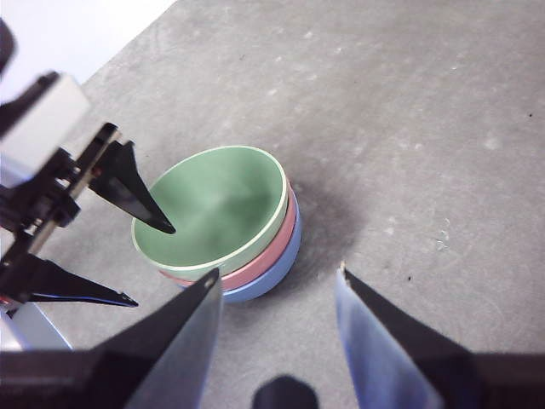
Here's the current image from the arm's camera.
gripper has to go left to reach the green bowl near (x=222, y=198)? Answer yes or no.
Yes.
In the direction the gripper is pointing, how far off is the blue bowl near (x=273, y=276)? Use cm. Round it.
18 cm.
If the hand keeps moving straight where it points, how far until the fingertips are level with the green bowl near (x=222, y=198)? Use cm. Round it.
29 cm.
